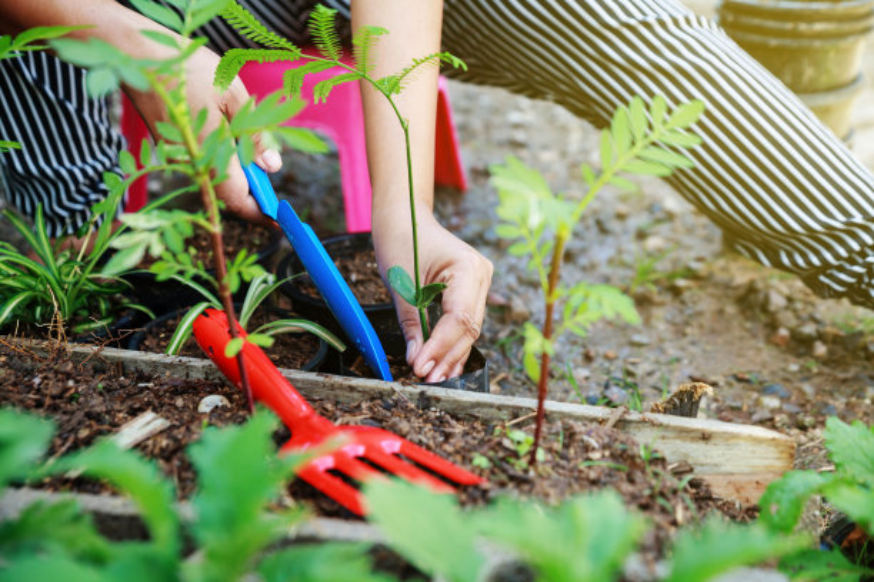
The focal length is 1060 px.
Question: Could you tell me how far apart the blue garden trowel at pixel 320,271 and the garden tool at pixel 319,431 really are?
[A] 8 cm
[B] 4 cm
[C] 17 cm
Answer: C

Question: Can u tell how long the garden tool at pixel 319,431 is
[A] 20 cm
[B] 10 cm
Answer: A

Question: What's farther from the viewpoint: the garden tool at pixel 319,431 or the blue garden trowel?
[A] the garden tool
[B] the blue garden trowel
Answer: B

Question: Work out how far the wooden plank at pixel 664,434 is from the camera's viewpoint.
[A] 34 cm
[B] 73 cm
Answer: B

